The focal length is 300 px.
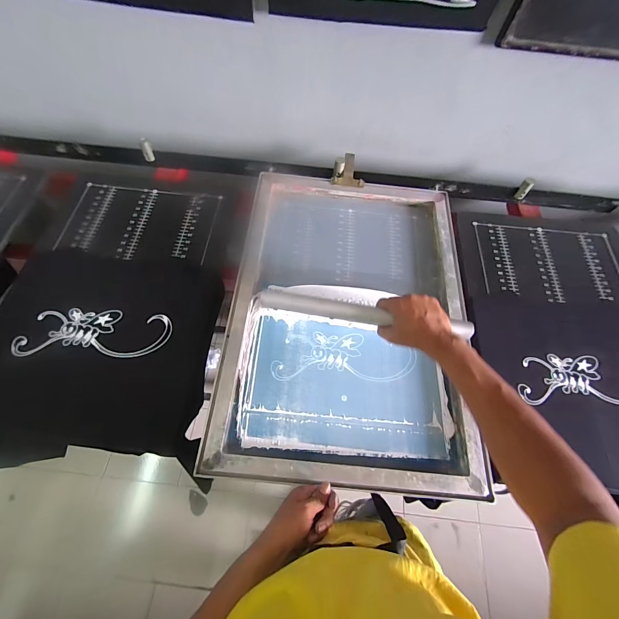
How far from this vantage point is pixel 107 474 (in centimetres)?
118.2

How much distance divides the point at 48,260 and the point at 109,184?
0.231m

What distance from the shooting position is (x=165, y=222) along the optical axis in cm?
69.8

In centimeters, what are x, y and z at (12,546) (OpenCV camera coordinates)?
(-105.4, 84.1, 107.4)

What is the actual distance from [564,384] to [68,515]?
163.1 cm

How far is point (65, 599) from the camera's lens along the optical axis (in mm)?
1021

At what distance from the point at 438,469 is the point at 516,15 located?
2.610 ft

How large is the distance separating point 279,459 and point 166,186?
0.685 m

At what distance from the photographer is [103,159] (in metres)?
0.776

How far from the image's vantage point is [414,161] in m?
0.821

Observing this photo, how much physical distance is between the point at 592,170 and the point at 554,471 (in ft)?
2.626

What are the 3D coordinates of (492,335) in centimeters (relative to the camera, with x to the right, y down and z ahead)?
(38.4, 5.6, 63.8)

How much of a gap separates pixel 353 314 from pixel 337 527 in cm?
34.3

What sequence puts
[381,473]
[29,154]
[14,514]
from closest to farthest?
1. [381,473]
2. [29,154]
3. [14,514]

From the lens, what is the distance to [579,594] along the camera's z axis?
24.5cm

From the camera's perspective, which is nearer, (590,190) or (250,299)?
(250,299)

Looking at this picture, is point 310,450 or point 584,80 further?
point 584,80

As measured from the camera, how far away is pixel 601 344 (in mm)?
608

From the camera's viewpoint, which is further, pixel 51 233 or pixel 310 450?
pixel 51 233

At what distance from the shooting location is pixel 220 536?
1.107 meters

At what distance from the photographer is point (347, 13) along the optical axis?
55.0 centimetres

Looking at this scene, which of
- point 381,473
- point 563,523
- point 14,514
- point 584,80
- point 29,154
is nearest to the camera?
point 563,523

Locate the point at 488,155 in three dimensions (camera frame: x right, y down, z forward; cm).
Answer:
(44.7, -38.5, 75.5)
